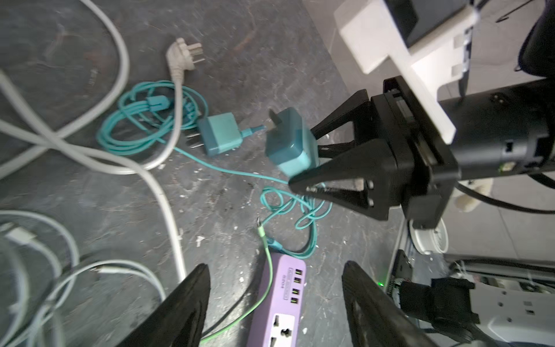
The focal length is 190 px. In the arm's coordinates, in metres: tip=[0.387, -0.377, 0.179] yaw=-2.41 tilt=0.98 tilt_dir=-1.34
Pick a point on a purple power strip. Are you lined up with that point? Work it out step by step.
Purple power strip: pixel (274, 327)
Spot straight below the gripper: (191, 257)
Error right in the picture ≈ 0.097 m
Error up in the picture ≈ -0.074 m
Picture right, in the arm's axes = (cos(yaw), sin(yaw)) = (cos(-2.41), sin(-2.41)) = (-0.744, -0.668)
Picture up, in the arm's axes = (-sin(yaw), cos(yaw)) = (0.668, -0.744)
Move = error right × picture right + error up × picture up = 0.097 × (-0.744, -0.668) + (-0.074) × (0.668, -0.744) = (-0.122, -0.010) m
New position = tip + move = (0.387, -0.377) + (-0.122, -0.010) = (0.265, -0.387) m
Length of the move = √((-0.122)² + (-0.010)²) = 0.122 m
Lined up (within 0.02 m)? 0.122 ≥ 0.02, so no
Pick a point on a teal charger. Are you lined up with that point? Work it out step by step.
Teal charger: pixel (291, 146)
Spot straight below the gripper: (191, 257)
Error right in the picture ≈ 0.021 m
Error up in the picture ≈ 0.074 m
Picture right, in the arm's axes = (cos(yaw), sin(yaw)) = (cos(-2.41), sin(-2.41)) = (-0.744, -0.668)
Picture up, in the arm's axes = (-sin(yaw), cos(yaw)) = (0.668, -0.744)
Move = error right × picture right + error up × picture up = 0.021 × (-0.744, -0.668) + 0.074 × (0.668, -0.744) = (0.034, -0.069) m
New position = tip + move = (0.387, -0.377) + (0.034, -0.069) = (0.421, -0.446) m
Length of the move = √(0.034² + (-0.069)²) = 0.077 m
Lined up (within 0.02 m)? 0.077 ≥ 0.02, so no
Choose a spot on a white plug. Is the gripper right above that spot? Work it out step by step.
White plug: pixel (180, 53)
Spot straight below the gripper: (191, 257)
Error right in the picture ≈ -0.051 m
Error up in the picture ≈ 0.223 m
Picture right, in the arm's axes = (cos(yaw), sin(yaw)) = (cos(-2.41), sin(-2.41)) = (-0.744, -0.668)
Picture up, in the arm's axes = (-sin(yaw), cos(yaw)) = (0.668, -0.744)
Move = error right × picture right + error up × picture up = -0.051 × (-0.744, -0.668) + 0.223 × (0.668, -0.744) = (0.187, -0.132) m
New position = tip + move = (0.387, -0.377) + (0.187, -0.132) = (0.574, -0.509) m
Length of the move = √(0.187² + (-0.132)²) = 0.229 m
Lined up (within 0.02 m)? 0.229 ≥ 0.02, so no
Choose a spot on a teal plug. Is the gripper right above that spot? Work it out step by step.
Teal plug: pixel (222, 136)
Spot straight below the gripper: (191, 257)
Error right in the picture ≈ 0.009 m
Error up in the picture ≈ 0.127 m
Picture right, in the arm's axes = (cos(yaw), sin(yaw)) = (cos(-2.41), sin(-2.41)) = (-0.744, -0.668)
Picture up, in the arm's axes = (-sin(yaw), cos(yaw)) = (0.668, -0.744)
Move = error right × picture right + error up × picture up = 0.009 × (-0.744, -0.668) + 0.127 × (0.668, -0.744) = (0.078, -0.101) m
New position = tip + move = (0.387, -0.377) + (0.078, -0.101) = (0.465, -0.478) m
Length of the move = √(0.078² + (-0.101)²) = 0.128 m
Lined up (within 0.02 m)? 0.128 ≥ 0.02, so no
